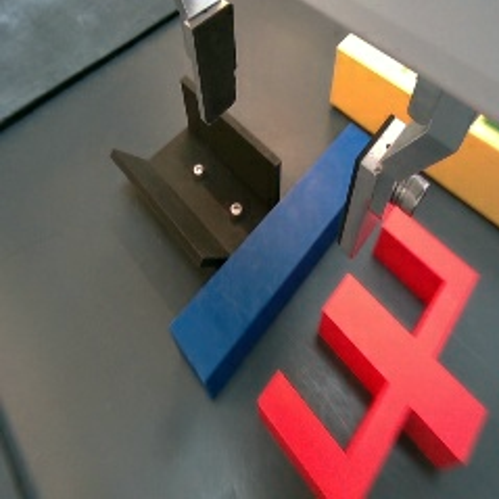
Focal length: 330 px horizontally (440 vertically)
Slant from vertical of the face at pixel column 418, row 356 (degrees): 90°
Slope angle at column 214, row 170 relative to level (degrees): 0°
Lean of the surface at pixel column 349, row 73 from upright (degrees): 1°
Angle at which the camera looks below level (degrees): 59°
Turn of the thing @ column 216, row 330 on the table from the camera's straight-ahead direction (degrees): 50°
